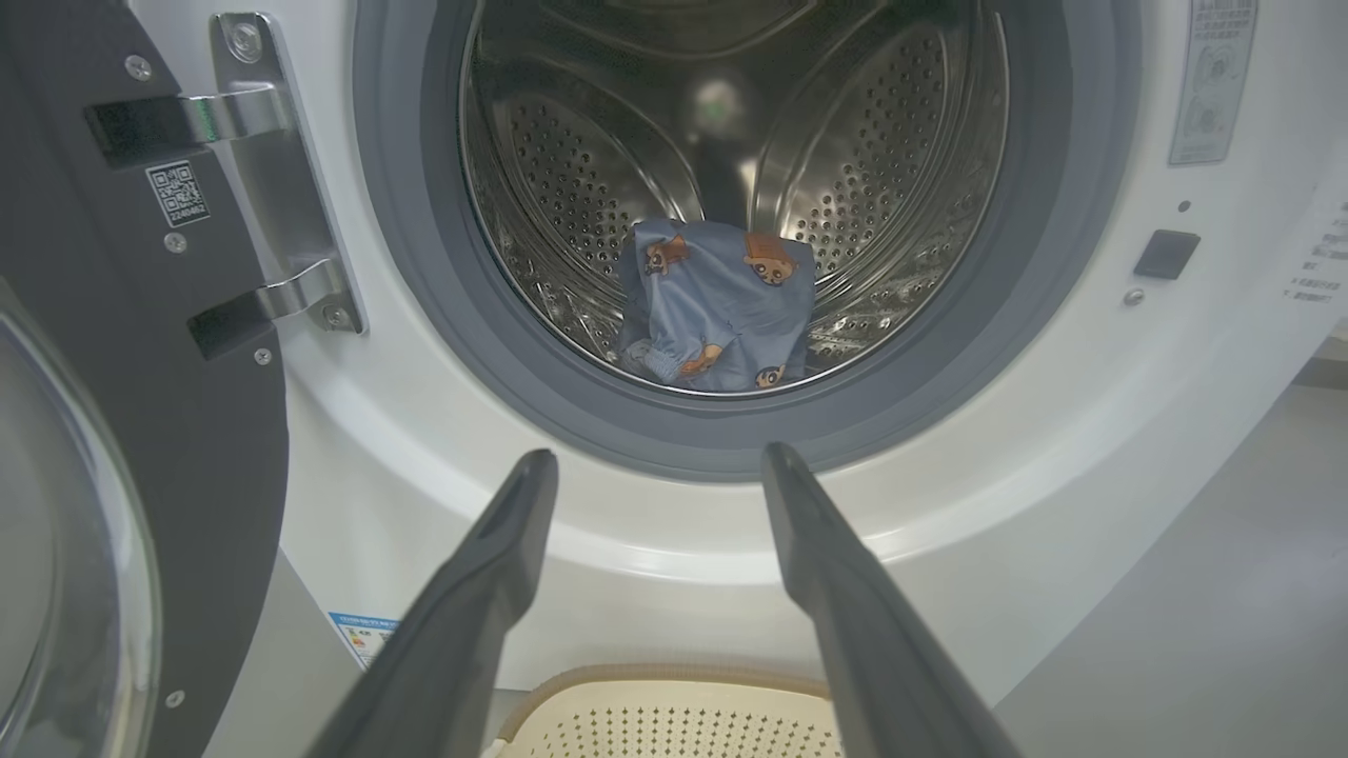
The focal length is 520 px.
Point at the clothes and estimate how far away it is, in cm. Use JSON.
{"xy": [716, 304], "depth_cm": 39.4}
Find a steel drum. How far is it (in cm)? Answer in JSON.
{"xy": [844, 158], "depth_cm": 56.6}
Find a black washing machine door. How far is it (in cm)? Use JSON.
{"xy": [126, 420], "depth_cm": 17.6}
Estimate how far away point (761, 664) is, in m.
0.42
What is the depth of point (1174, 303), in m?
0.25
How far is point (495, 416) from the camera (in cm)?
31.2
